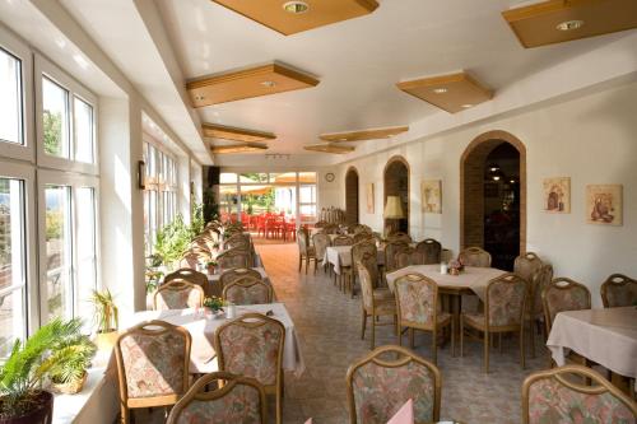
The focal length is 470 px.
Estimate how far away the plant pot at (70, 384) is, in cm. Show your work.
Edge pixels: (52, 388), (87, 375)
Real size ≈ 23.3 cm
Apparent size = √((87 - 52)² + (388 - 375)²) = 37 px
Distance from the camera = focal length · real size / apparent size = 470 · 23.3 / 37 = 296.0 cm
